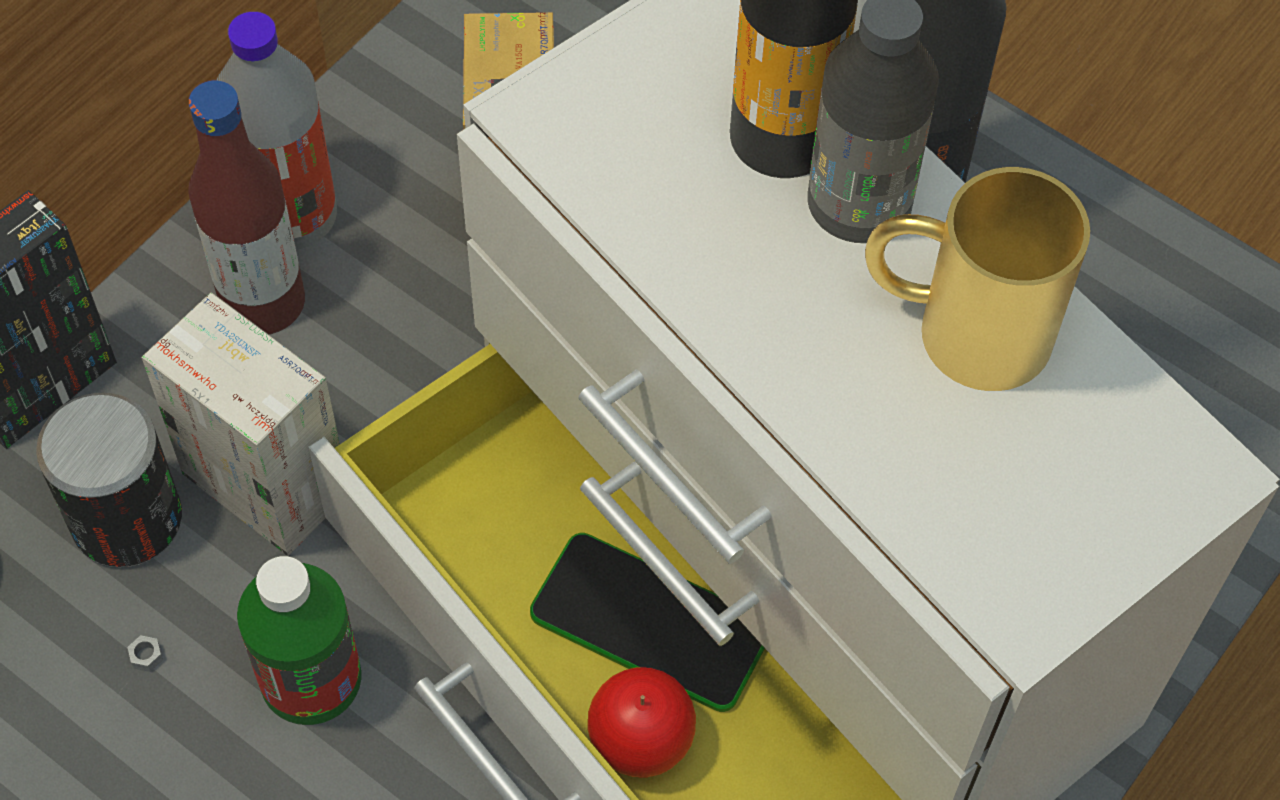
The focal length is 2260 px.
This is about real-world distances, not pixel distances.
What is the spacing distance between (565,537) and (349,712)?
18.2 cm

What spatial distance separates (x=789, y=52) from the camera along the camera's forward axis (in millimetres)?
1148

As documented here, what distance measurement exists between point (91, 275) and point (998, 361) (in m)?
1.34

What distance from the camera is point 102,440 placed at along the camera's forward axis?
4.622 feet

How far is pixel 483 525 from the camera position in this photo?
149.6cm

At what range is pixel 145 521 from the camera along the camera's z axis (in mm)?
1444

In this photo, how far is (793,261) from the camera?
1217 millimetres

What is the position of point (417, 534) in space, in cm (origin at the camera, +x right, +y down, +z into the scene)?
(-14.7, 8.9, 149.2)

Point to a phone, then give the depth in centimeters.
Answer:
(642, 621), 145.5 centimeters

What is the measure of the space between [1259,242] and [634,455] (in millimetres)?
1385

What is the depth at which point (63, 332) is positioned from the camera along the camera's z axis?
1489 mm

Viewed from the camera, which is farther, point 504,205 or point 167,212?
point 167,212

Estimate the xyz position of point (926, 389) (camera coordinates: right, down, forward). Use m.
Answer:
(0.150, -0.005, 1.179)

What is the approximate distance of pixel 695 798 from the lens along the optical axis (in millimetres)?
1405

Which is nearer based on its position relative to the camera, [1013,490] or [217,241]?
[1013,490]

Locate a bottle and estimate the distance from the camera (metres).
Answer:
(242, 215), 1.452 metres

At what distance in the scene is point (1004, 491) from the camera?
3.772 feet

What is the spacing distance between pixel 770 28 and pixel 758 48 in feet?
0.07

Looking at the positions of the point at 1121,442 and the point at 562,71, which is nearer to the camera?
the point at 1121,442
